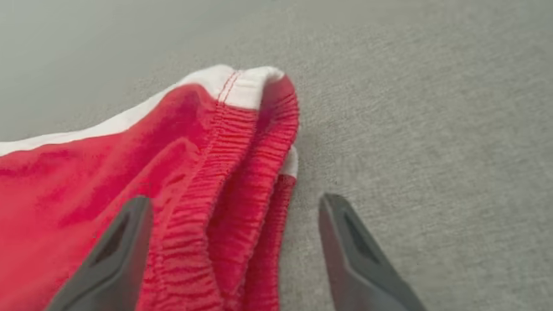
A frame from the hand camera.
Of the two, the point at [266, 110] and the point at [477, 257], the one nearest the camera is the point at [477, 257].
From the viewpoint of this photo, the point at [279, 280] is 13.7 centimetres away.
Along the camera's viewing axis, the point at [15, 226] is 20.8 centimetres out.
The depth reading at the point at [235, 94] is 14.7 centimetres.
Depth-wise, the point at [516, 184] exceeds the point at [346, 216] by 2.8 centimetres.
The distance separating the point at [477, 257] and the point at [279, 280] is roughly 5.9 centimetres.
